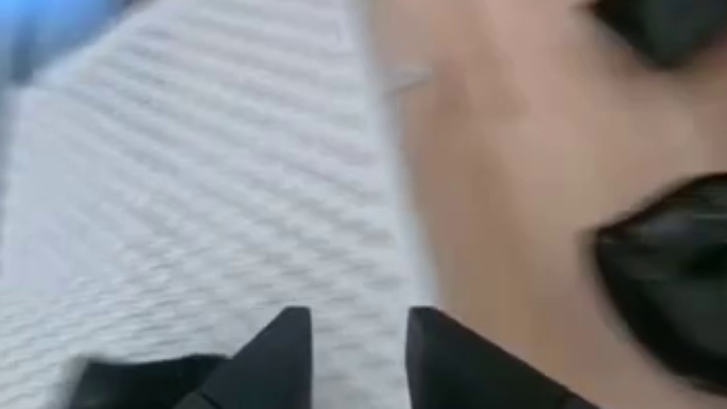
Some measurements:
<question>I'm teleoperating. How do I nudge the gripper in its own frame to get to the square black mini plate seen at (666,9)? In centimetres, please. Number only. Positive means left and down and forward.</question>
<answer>(-16.9, -4.4, 24.9)</answer>
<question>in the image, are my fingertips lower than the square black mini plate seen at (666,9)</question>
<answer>yes</answer>
